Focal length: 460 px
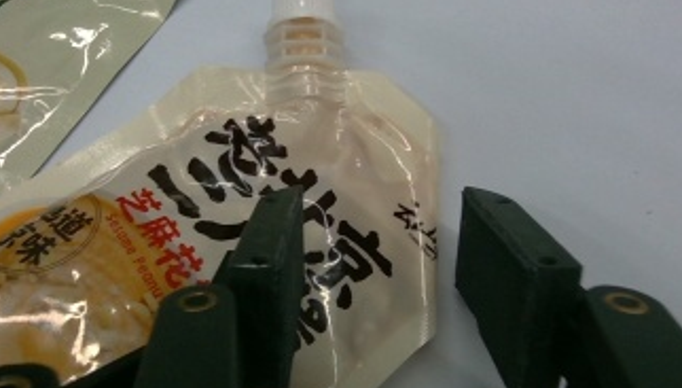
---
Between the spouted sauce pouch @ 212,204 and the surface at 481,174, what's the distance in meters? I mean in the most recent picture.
0.071 m
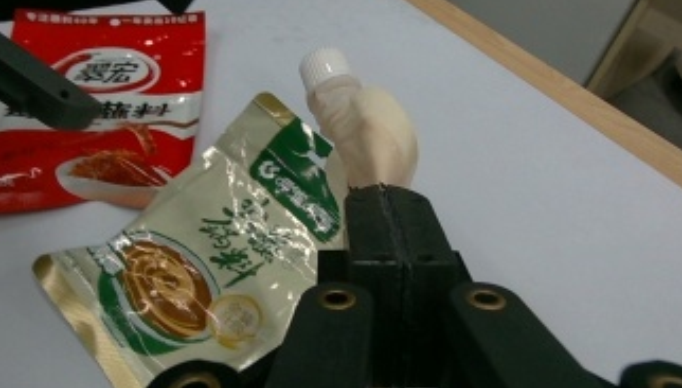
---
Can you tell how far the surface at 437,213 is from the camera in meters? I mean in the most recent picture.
0.320 m
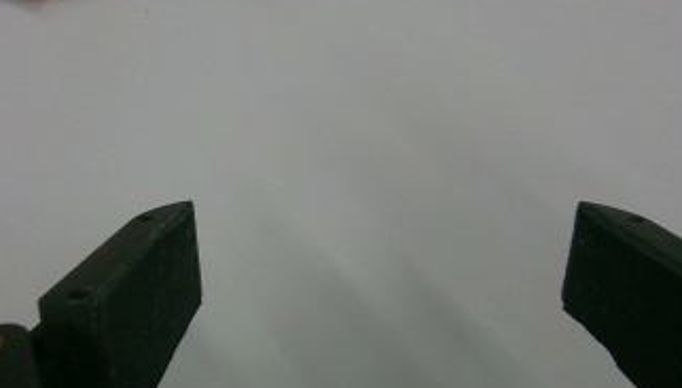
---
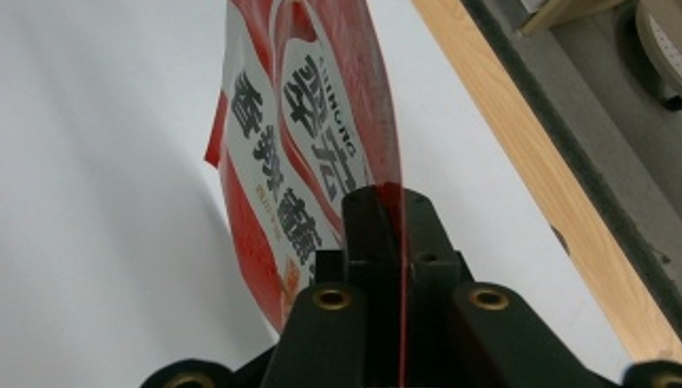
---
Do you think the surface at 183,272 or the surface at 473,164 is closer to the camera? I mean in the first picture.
The surface at 183,272
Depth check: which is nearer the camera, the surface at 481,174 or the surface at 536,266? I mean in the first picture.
The surface at 536,266
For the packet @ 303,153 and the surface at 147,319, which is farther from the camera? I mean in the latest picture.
The surface at 147,319
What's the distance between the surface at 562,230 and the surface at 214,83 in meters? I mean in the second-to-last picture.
0.130 m
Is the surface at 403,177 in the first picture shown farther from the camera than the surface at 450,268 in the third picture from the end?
Yep
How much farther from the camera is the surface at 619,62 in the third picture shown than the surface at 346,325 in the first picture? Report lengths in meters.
0.090 m
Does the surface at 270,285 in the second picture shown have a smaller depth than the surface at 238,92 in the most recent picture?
Nope
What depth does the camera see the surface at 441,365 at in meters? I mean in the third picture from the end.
0.078 m
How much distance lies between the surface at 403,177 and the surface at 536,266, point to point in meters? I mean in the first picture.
0.059 m
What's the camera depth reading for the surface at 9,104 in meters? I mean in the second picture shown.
0.163 m
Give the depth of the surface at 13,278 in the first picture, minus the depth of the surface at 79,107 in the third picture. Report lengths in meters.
-0.057 m
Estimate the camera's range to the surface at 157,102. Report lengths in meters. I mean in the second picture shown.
0.352 m
